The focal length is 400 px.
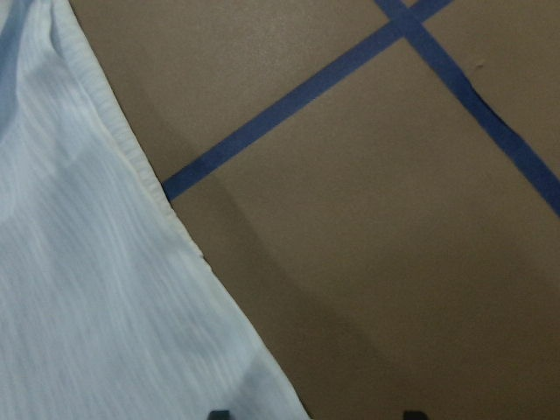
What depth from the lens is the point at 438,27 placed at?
0.186m

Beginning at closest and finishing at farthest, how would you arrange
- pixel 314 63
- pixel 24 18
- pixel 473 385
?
1. pixel 473 385
2. pixel 314 63
3. pixel 24 18

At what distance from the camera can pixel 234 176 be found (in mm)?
190

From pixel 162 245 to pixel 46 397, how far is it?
88 millimetres

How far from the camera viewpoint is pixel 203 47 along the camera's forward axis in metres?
0.204

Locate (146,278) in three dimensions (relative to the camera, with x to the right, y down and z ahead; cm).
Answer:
(-6.1, 3.2, 18.4)

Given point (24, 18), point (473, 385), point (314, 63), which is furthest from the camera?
point (24, 18)

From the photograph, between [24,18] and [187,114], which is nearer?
[187,114]

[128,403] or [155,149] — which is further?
[155,149]

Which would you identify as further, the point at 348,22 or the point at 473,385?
the point at 348,22

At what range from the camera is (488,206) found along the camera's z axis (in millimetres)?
170

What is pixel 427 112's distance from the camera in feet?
0.592

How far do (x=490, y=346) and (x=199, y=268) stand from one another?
4.91 inches

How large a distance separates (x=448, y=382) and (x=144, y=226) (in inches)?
5.73

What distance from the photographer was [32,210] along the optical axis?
0.199 meters

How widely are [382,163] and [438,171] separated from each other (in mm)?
24

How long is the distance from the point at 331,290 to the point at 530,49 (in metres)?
0.138

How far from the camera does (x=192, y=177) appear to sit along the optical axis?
0.194m

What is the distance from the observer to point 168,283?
7.15 inches

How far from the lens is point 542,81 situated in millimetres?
174

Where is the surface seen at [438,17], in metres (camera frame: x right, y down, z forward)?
(0.073, -0.088, 0.187)

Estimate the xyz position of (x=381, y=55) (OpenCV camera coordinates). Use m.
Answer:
(0.047, -0.071, 0.188)

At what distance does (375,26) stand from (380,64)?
19 mm
